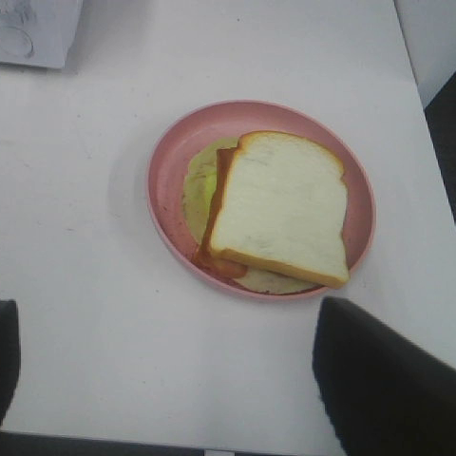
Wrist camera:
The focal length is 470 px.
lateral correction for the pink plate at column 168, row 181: 0.3 inches to the right
